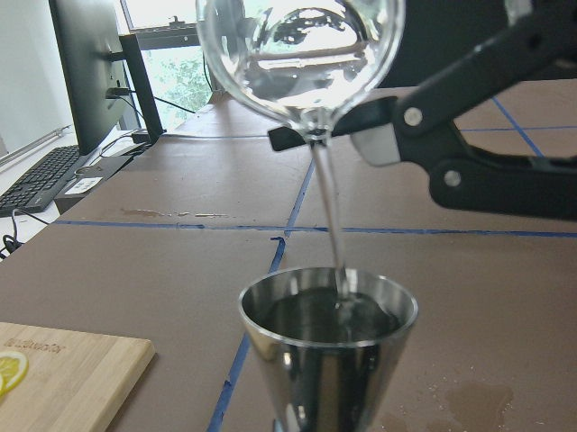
I want the depth gap: how far behind pixel column 170, row 328 is pixel column 240, row 137, in inches? Answer: 21.2
camera to pixel column 478, row 51 distance pls
Use inches. Answer: 3.9
Determine whether pixel column 242, row 258 or pixel column 206, row 220 is closer to the camera. Answer: pixel column 242, row 258
Based on this photo, what's the distance between pixel column 240, row 137 and pixel column 242, row 258, in inches? Answer: 19.8
Estimate the camera's range to pixel column 284, row 180. Use inches. Answer: 29.4
What depth would a depth sensor at the camera report for pixel column 87, row 49, in inches? Answer: 34.3
